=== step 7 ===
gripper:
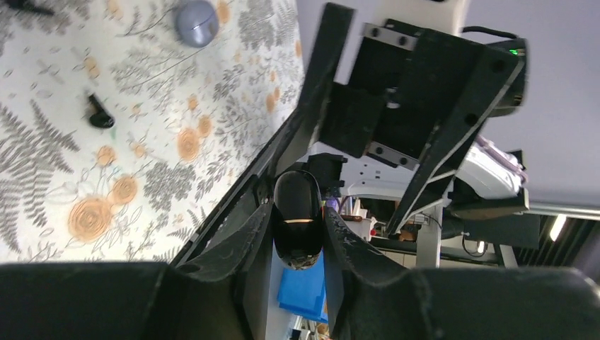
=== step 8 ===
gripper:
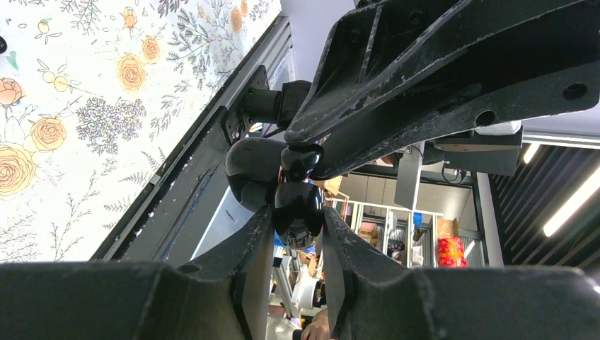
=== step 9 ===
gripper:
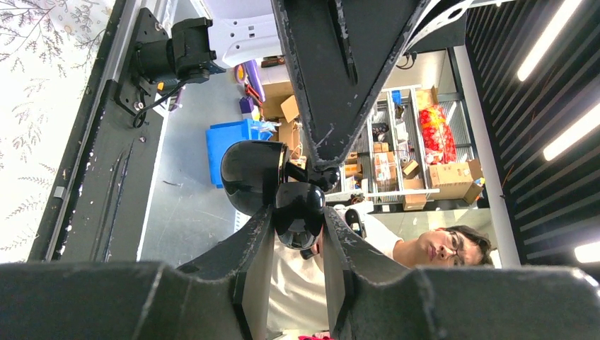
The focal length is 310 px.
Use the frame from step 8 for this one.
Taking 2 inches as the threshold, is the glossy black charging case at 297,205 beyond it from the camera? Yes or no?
Yes
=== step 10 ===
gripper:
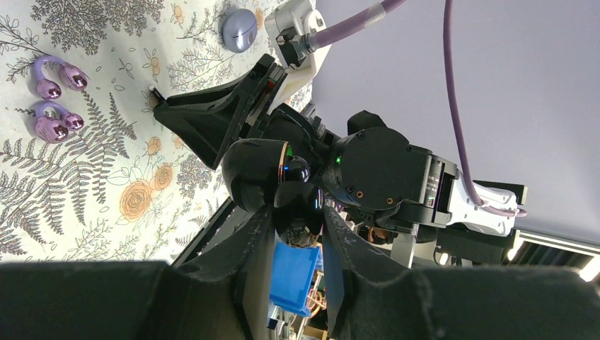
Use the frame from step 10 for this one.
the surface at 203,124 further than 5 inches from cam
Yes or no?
Yes
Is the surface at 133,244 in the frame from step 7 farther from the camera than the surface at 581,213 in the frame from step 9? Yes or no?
No
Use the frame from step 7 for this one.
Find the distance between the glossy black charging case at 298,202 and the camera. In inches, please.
5.3 inches
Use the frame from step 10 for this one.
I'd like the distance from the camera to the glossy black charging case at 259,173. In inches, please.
5.1 inches
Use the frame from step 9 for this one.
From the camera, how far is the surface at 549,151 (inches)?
113.9 inches
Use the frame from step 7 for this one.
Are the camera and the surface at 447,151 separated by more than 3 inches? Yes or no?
Yes
